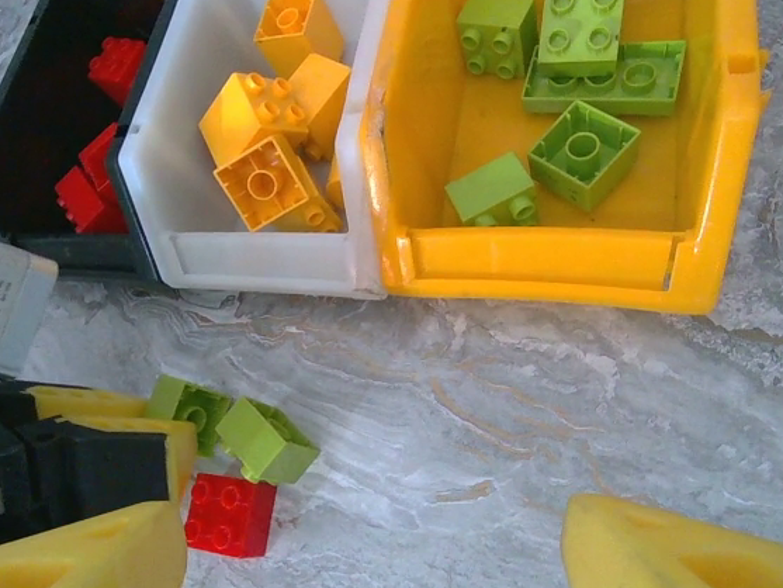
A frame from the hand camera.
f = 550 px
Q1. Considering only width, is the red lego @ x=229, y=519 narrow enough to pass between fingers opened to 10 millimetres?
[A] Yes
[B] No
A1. [B] No

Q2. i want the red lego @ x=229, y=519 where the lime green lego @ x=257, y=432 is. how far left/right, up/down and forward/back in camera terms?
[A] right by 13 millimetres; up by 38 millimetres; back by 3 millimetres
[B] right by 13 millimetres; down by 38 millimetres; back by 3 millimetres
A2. [A] right by 13 millimetres; up by 38 millimetres; back by 3 millimetres

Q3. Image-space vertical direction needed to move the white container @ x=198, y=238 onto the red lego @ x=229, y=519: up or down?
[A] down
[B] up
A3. [A] down

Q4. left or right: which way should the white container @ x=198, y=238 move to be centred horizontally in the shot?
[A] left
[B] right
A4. [B] right

